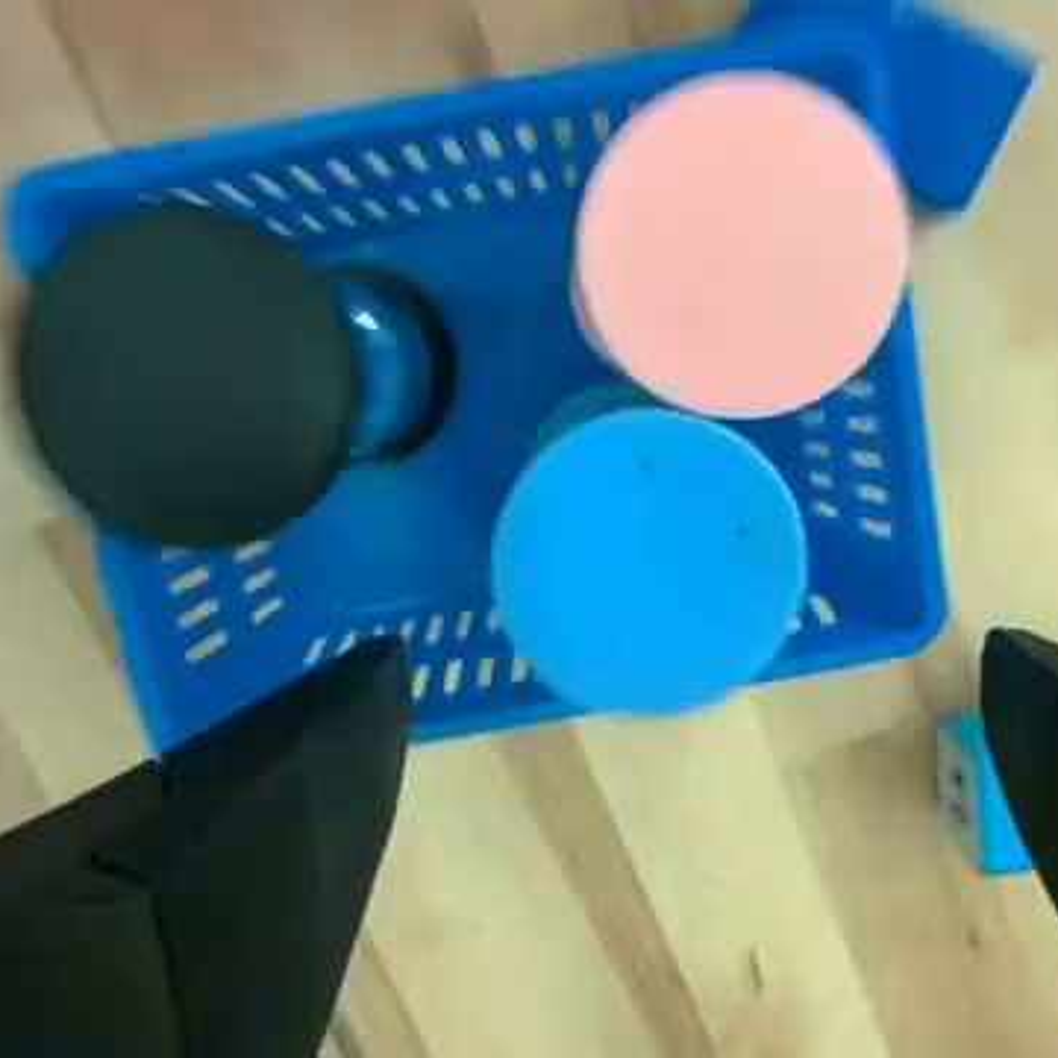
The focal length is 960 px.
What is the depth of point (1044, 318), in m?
0.230
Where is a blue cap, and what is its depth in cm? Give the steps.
Position in the image: (653, 559)
Opposite edges: (492, 559), (806, 559)
Apparent span = 806 - 492 = 314 px
Actual span ~ 4.4 cm
Depth = focal length * actual span / apparent span = 960 * 4.4 / 314 = 13.5 cm
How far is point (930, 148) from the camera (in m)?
0.209
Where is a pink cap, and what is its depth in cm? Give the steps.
Position in the image: (742, 242)
Opposite edges: (728, 414), (757, 75)
Apparent span = sqrt((757 - 728)**2 + (414 - 75)**2) = 340 px
Actual span ~ 4.4 cm
Depth = focal length * actual span / apparent span = 960 * 4.4 / 340 = 12.4 cm
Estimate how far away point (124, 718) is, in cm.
24.0
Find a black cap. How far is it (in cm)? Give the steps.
Position in the image: (180, 374)
Opposite edges: (166, 545), (276, 235)
Apparent span = sqrt((276 - 166)**2 + (545 - 235)**2) = 329 px
Actual span ~ 4.5 cm
Depth = focal length * actual span / apparent span = 960 * 4.5 / 329 = 13.1 cm
